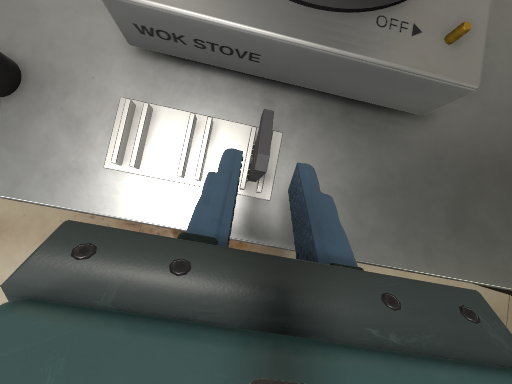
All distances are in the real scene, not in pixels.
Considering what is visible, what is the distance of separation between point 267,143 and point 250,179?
5.7 centimetres

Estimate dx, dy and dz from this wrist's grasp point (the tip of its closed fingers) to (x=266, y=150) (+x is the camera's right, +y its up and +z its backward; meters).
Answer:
(0.001, 0.018, -0.036)

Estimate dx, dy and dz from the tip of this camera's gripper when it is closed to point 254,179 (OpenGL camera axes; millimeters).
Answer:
(-7, -1, -85)

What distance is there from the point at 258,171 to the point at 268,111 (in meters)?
0.06

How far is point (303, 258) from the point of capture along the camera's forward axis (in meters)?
0.10

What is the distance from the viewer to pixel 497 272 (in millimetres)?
283

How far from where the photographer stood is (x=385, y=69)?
20.6 cm

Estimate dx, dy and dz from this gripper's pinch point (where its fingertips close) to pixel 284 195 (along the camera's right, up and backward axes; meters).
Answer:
(0.022, -0.016, -0.111)

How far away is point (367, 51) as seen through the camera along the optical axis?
0.20 m

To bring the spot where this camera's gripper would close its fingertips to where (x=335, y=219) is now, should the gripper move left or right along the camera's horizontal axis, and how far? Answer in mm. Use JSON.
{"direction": "right", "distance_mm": 27}

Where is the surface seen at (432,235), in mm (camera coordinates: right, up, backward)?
(187, -46, -277)

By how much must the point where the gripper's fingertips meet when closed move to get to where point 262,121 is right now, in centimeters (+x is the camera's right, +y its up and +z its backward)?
(-0.1, 4.3, -5.4)

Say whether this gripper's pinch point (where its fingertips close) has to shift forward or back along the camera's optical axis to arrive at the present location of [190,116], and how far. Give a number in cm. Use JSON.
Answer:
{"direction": "forward", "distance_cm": 8.8}

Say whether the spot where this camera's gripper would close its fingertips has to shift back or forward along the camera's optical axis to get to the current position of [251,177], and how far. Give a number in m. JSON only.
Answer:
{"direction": "forward", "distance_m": 0.075}

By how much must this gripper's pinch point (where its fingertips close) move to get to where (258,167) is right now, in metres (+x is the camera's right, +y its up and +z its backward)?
(-0.004, 0.005, -0.032)

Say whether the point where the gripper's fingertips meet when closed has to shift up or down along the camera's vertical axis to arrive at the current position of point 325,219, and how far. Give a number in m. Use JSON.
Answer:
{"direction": "down", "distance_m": 0.023}

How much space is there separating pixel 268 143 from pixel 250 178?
50 millimetres

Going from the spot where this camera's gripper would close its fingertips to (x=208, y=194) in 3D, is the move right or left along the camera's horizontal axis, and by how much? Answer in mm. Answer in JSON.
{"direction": "left", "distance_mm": 25}

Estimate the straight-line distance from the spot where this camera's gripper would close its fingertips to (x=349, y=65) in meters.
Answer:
0.13

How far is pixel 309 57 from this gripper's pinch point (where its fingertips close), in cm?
11.7
